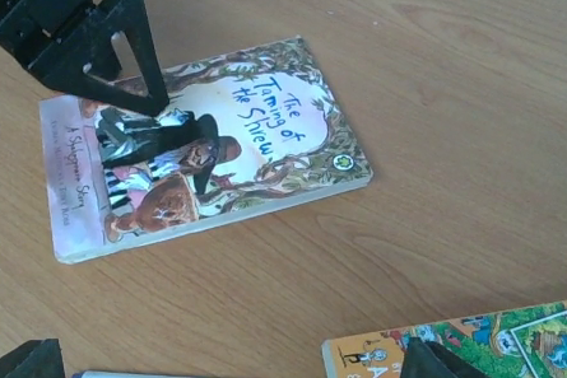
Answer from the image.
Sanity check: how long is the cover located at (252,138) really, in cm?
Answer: 20.1 cm.
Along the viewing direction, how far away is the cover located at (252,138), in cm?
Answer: 33.3 cm.
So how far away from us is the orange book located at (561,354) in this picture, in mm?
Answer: 252 mm.
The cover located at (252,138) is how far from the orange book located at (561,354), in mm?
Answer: 210 mm.
